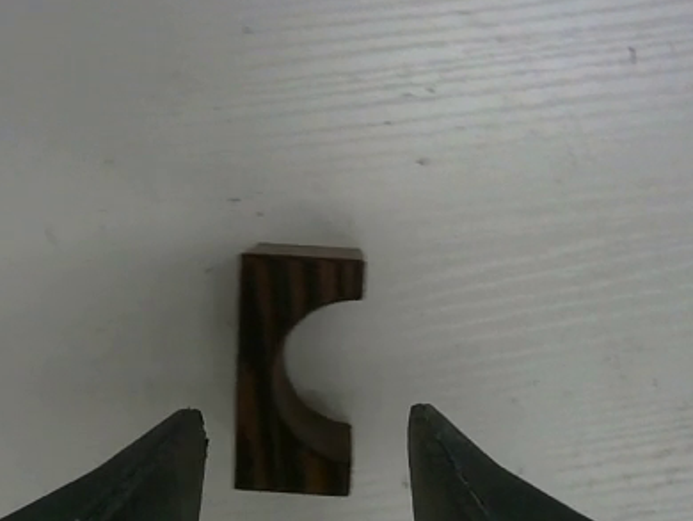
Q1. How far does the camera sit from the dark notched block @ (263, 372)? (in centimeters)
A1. roughly 16.6 cm

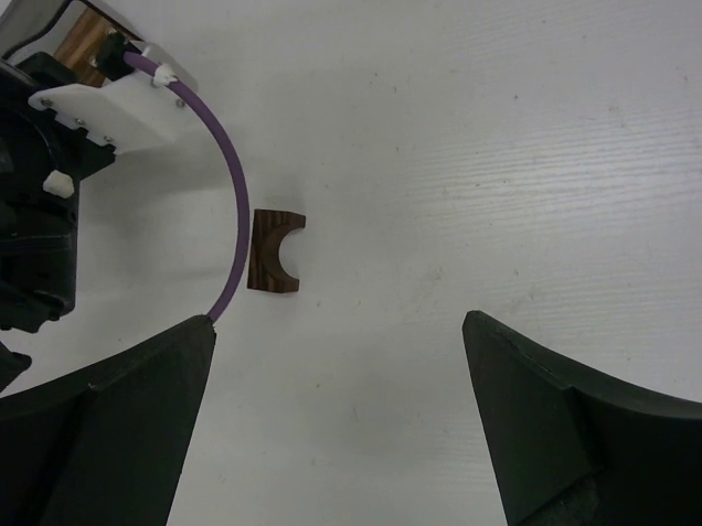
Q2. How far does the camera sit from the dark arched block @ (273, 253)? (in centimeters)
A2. roughly 33.5 cm

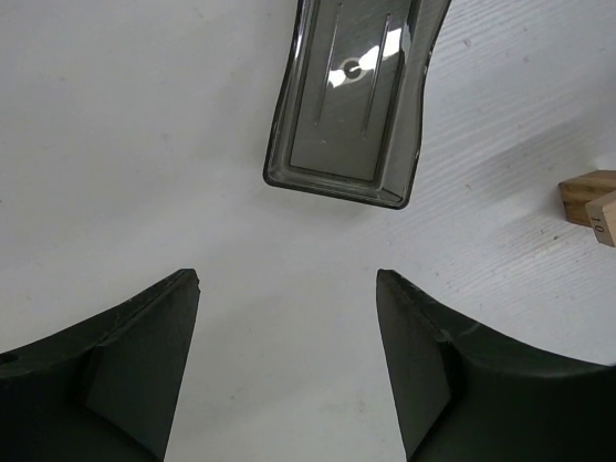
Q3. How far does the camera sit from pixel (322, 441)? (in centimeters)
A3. roughly 32.6 cm

